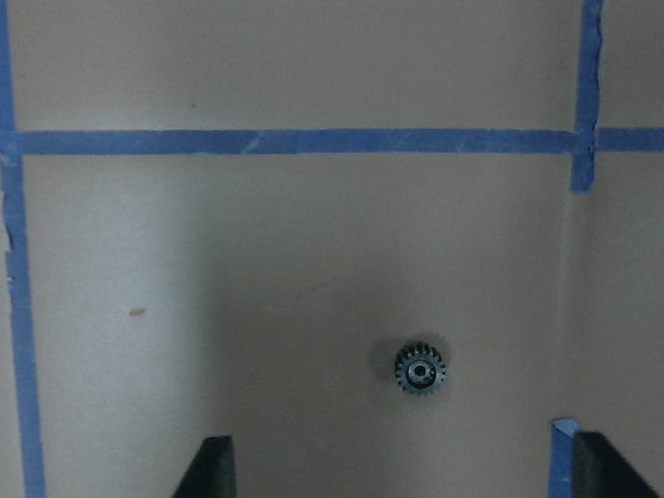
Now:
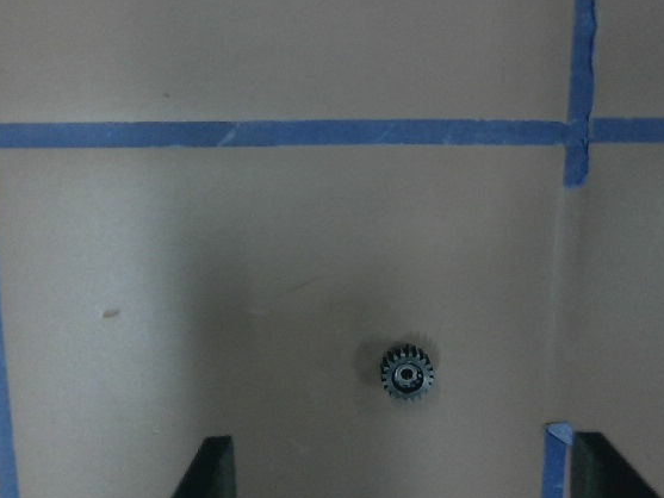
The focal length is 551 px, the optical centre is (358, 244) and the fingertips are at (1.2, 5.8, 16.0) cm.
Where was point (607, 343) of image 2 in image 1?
[611, 342]
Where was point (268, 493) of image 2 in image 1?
[285, 486]
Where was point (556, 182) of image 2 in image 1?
[563, 189]
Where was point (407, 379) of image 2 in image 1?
[420, 375]
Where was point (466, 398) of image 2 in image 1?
[476, 394]
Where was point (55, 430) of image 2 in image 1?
[81, 424]
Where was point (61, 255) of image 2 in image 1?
[90, 256]
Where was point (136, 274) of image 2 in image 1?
[162, 275]
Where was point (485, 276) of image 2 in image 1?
[495, 278]
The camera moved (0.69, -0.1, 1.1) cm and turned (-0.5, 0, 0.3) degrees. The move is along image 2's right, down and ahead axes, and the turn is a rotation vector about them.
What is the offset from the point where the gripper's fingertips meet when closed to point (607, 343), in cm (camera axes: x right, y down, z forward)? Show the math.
Match in image 1: (611, 342)
Lens distortion: small
Without the rotation = (611, 342) rotated by (0.5, 0, -0.3) degrees = (611, 336)
Parallax in y = 336 - 343 = -7 px, too small to triangulate
Estimated depth ≈ 23.5 cm
Right of the camera = (x - centre x) * depth / focal length = (607 - 358) * 23.5 / 551 = 10.6 cm
Down from the camera = (y - centre y) * depth / focal length = (343 - 244) * 23.5 / 551 = 4.2 cm
Offset = (right, down, depth) - fingertips = (10.6, 4.2, 23.5) - (1.2, 5.8, 16.0) = (9.4, -1.6, 7.5) cm
If I closed now, would that point be between the fingertips? no
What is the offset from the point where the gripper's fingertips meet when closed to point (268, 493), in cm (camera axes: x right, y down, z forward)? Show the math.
Match in image 1: (285, 486)
Lens distortion: small
Without the rotation = (285, 486) rotated by (0.5, 0, -0.3) degrees = (287, 481)
Parallax in x = 287 - 268 = 19 px
Pixels from centre = 287 - 358 = -71 px
Depth = (focal length * move right - pixels from centre * move ahead) / parallax = (551 * 0.69 - (-71) * 1.1) / 19 = (380.19 - (-78.1)) / 19 = 458.29 / 19 = 24.1 cm
Right of the camera = (x - centre x) * depth / focal length = (268 - 358) * 24.1 / 551 = -3.9 cm
Down from the camera = (y - centre y) * depth / focal length = (493 - 244) * 24.1 / 551 = 10.9 cm
Offset = (right, down, depth) - fingertips = (-3.9, 10.9, 24.1) - (1.2, 5.8, 16.0) = (-5.1, 5.1, 8.1) cm
If I closed now, would that point be between the fingertips? no
